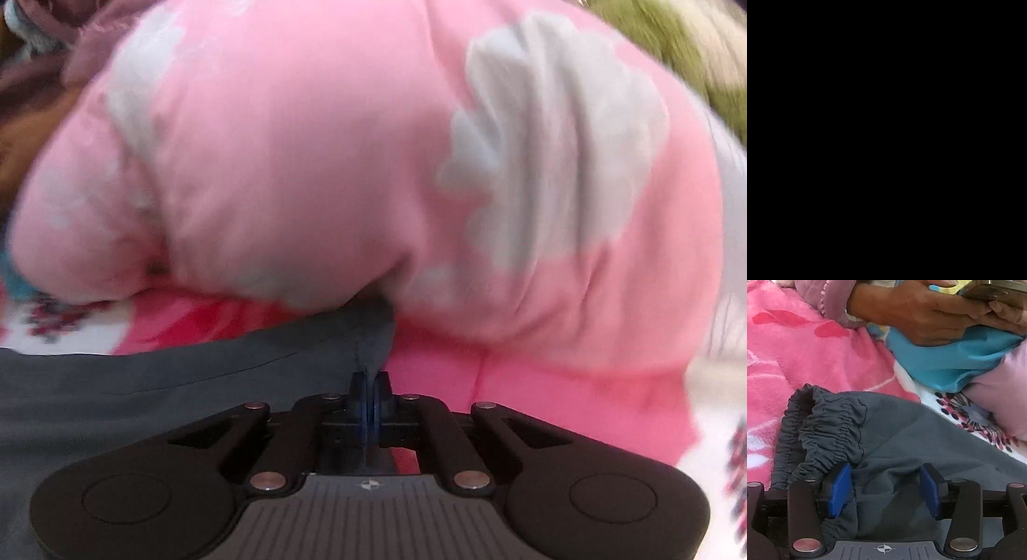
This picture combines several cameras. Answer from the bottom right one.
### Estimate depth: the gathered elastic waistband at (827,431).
5.5 inches.

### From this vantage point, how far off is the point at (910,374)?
11.6 inches.

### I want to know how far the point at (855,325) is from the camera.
12.6 inches.

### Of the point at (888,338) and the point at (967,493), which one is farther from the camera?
The point at (888,338).

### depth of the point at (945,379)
11.4 inches.

